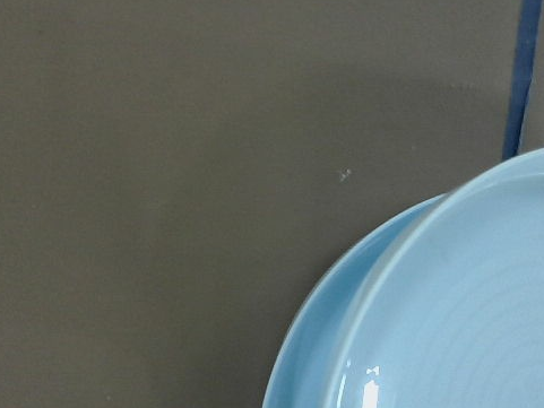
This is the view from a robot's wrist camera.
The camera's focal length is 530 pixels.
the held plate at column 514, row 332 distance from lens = 16.8 centimetres
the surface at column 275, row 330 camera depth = 19.7 centimetres
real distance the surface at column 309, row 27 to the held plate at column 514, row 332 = 12.4 centimetres
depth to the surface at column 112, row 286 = 18.1 centimetres
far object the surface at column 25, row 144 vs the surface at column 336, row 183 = The surface at column 336, row 183
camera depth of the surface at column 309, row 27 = 19.1 centimetres
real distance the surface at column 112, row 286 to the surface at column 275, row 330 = 6.1 centimetres
